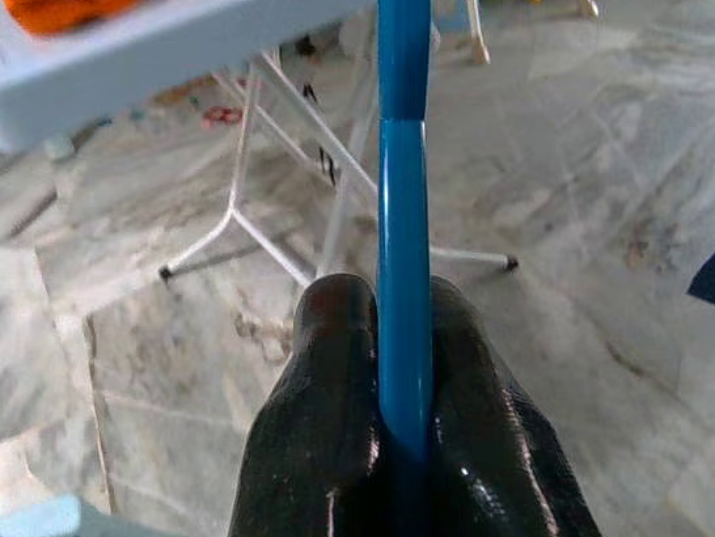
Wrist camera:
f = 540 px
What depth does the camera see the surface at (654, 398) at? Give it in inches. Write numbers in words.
Thirty-six inches.
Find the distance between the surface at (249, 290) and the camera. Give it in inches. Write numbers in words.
Forty-seven inches.
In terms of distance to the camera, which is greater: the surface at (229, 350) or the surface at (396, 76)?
The surface at (229, 350).
